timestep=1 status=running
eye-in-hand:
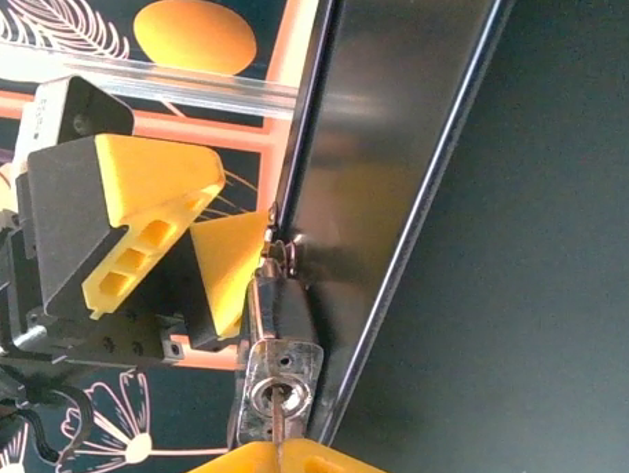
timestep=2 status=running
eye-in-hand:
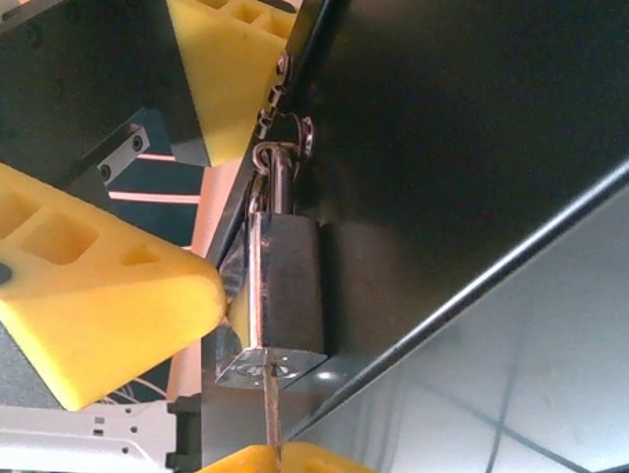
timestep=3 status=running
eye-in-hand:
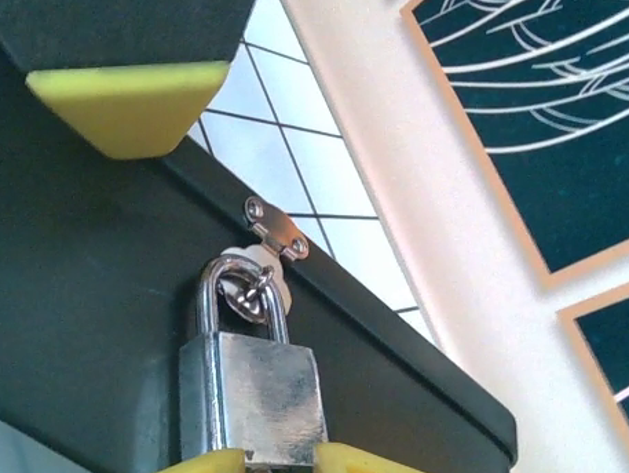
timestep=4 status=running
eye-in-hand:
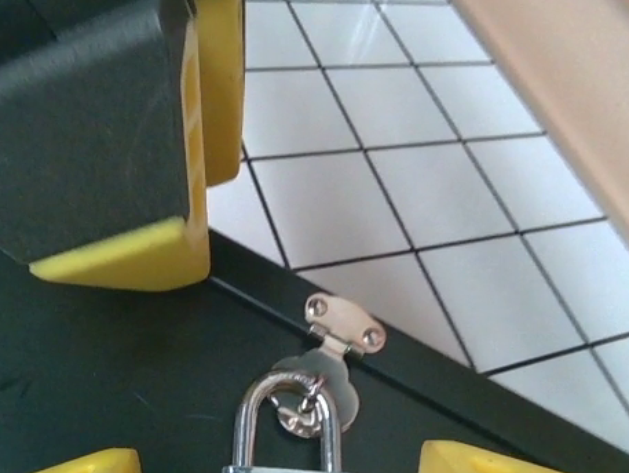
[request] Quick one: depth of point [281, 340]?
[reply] Maybe 137 mm.
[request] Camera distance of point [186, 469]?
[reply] 113 mm.
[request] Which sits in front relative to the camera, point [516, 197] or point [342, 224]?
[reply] Point [342, 224] is nearer.
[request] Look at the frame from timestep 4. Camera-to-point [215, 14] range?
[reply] That's 160 mm.
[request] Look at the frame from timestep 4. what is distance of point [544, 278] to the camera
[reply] About 429 mm.
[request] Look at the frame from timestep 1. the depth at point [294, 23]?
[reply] Roughly 773 mm.
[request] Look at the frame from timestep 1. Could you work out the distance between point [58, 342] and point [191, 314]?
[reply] It comes to 74 mm.
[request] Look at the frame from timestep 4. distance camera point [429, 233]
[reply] Its depth is about 421 mm.
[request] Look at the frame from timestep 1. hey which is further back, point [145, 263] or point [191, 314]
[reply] Looks like point [191, 314].
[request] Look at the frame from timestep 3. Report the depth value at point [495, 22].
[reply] 546 mm or so.
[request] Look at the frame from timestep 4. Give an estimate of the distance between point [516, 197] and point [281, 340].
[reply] Close to 385 mm.
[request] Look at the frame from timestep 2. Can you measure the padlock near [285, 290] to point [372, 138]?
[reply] My estimate is 33 mm.
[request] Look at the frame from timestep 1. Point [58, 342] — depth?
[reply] I'd say 179 mm.
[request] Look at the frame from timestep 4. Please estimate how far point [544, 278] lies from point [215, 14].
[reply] Looks like 351 mm.
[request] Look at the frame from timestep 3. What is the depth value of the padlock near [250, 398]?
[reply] Looks like 104 mm.
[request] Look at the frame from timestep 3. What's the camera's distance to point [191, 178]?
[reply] 136 mm.
